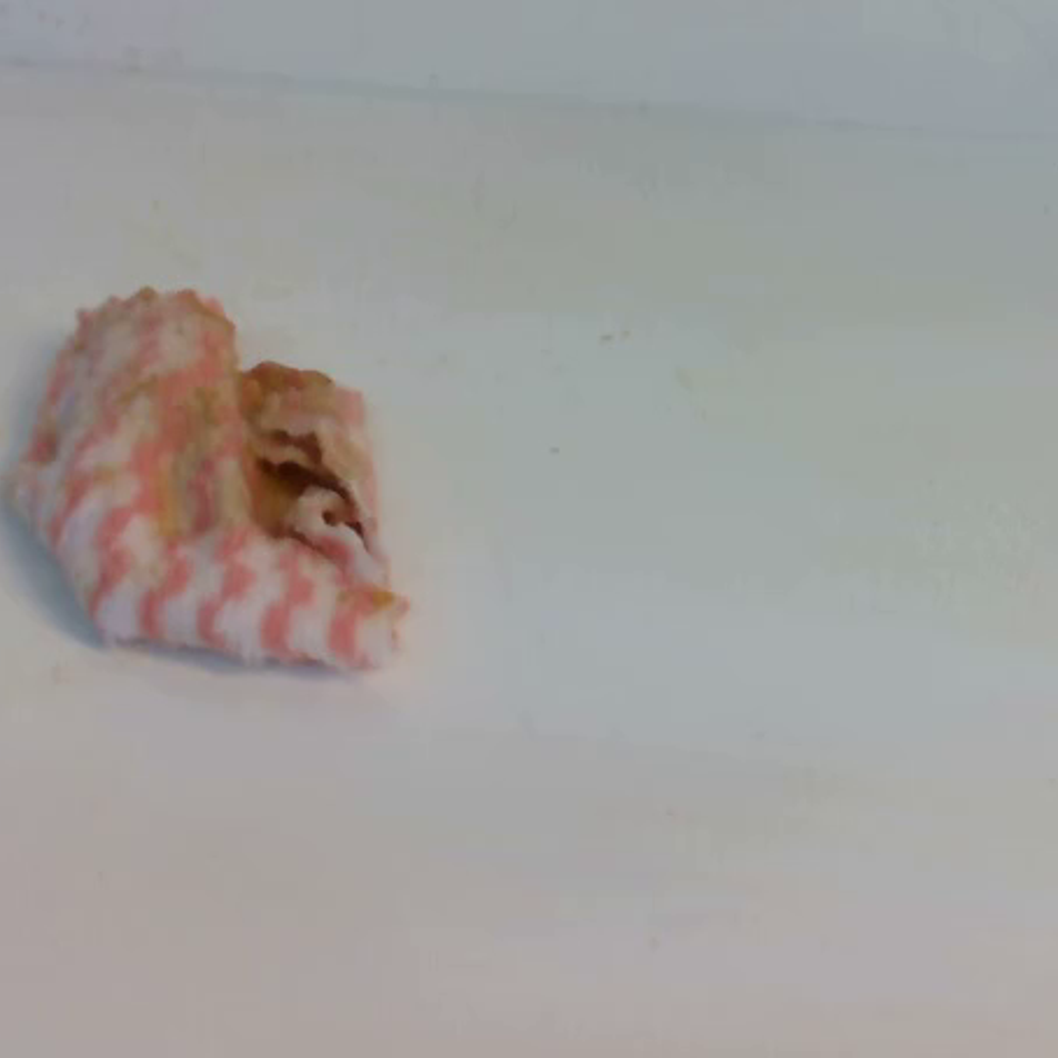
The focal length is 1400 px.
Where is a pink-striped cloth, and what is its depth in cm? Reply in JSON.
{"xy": [199, 502], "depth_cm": 32.9}
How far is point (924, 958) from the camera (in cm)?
27.8
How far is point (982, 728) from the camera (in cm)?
32.7
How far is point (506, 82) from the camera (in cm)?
55.9
